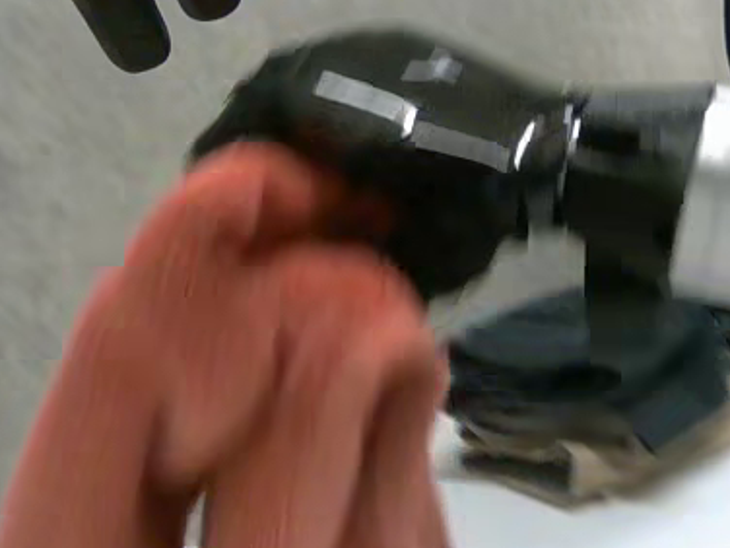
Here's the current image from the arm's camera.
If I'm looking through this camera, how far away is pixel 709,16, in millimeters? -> It's roughly 2187 millimeters from the lens.
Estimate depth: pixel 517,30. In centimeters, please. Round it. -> 134 centimeters.
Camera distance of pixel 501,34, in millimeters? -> Its depth is about 1301 millimeters.
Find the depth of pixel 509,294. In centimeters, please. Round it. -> Somewhere near 123 centimeters.
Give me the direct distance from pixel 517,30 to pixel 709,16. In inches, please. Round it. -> Approximately 47 inches.
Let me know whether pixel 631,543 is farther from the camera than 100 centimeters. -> nope
